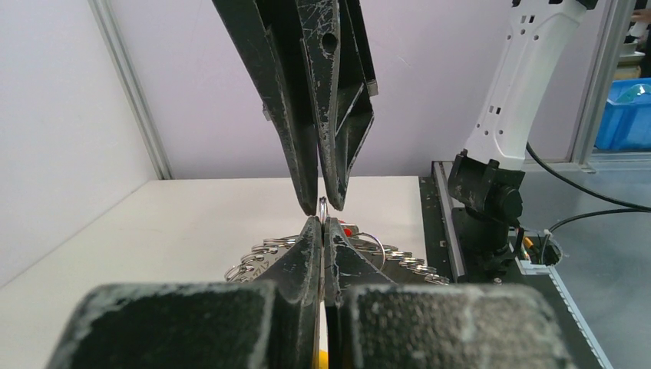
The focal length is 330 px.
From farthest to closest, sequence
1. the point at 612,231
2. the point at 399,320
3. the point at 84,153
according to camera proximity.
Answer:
the point at 84,153 → the point at 612,231 → the point at 399,320

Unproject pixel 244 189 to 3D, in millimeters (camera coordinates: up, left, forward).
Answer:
(-6, 197, 779)

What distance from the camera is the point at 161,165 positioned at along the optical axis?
907 millimetres

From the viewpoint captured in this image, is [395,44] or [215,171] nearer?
[395,44]

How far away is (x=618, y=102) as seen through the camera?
0.688 metres

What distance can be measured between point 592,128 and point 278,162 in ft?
2.281

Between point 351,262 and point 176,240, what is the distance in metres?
0.606

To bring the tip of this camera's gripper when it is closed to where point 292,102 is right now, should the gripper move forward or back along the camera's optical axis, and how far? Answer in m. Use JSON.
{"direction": "forward", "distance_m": 0.020}

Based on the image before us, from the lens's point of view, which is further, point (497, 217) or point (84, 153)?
point (84, 153)

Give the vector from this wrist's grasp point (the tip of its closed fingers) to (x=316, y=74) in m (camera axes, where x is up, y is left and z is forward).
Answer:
(0.071, 0.003, 0.008)

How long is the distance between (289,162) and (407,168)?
0.673 metres

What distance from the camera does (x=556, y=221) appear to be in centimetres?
54.4

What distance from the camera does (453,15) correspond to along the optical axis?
63.8cm

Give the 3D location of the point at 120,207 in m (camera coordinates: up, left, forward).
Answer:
(-0.046, 0.483, 0.763)

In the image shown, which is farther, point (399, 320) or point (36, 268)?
point (36, 268)

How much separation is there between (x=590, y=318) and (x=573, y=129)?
1.504 ft

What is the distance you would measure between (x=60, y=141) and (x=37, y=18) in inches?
8.90

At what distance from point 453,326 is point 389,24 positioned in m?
0.728

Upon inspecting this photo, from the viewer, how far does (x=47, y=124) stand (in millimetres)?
626

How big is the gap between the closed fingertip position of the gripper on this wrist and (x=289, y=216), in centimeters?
50.9

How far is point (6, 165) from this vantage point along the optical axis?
56.2 cm

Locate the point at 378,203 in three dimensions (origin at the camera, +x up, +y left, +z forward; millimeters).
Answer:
(-32, -99, 662)

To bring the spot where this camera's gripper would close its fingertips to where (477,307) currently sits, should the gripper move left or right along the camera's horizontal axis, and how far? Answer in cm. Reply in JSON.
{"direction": "right", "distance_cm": 1.7}

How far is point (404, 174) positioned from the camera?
2.667 feet

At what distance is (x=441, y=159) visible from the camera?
77.9 centimetres

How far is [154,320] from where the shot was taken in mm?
31

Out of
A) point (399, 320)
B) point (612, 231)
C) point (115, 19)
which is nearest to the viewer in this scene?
point (399, 320)
